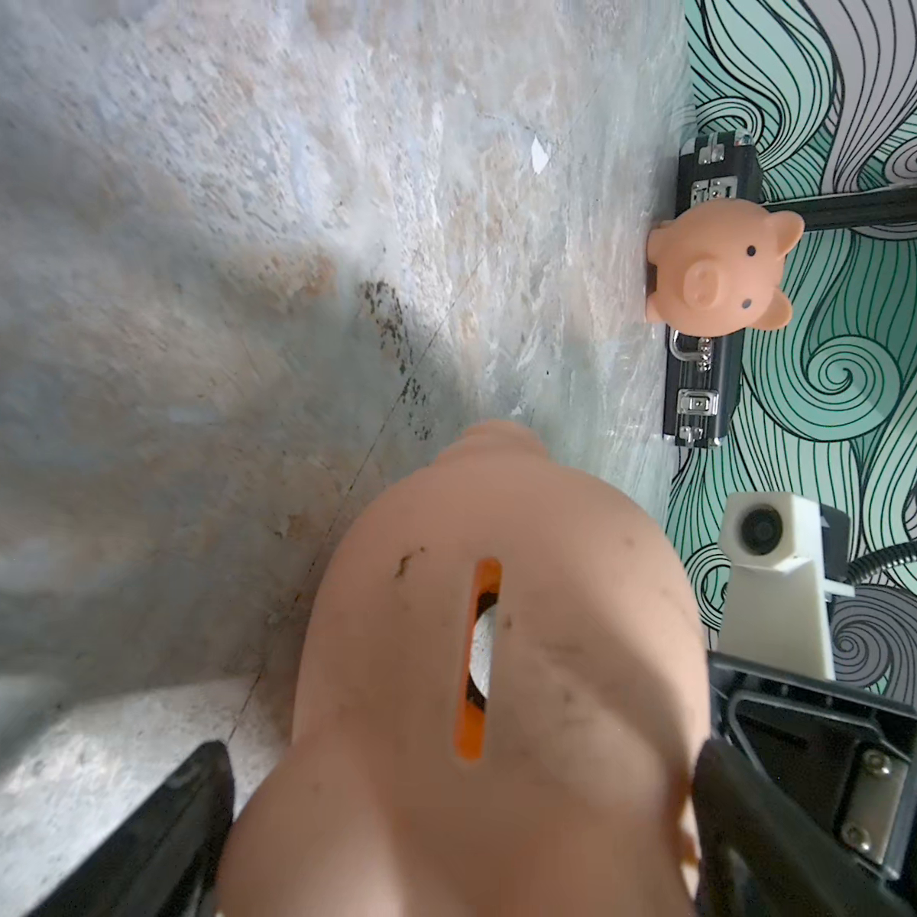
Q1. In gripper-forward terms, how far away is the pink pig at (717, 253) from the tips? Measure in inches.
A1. 14.5 inches forward.

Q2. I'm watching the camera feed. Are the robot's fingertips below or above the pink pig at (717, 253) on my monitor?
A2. Below.

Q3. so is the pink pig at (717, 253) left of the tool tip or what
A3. no

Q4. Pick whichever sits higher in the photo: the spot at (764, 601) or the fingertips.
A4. The spot at (764, 601).

